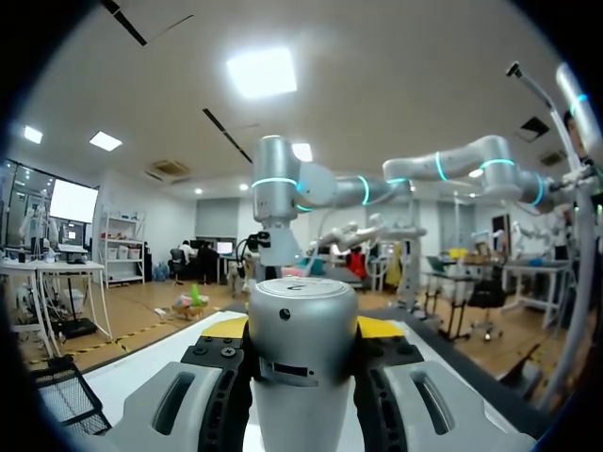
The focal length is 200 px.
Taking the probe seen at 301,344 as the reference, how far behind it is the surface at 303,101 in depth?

189 cm

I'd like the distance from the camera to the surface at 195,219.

514 cm

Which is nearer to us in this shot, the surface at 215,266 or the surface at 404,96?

The surface at 404,96

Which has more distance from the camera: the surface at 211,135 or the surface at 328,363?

The surface at 211,135

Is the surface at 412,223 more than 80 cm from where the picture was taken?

Yes

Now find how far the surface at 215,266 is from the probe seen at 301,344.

525 cm

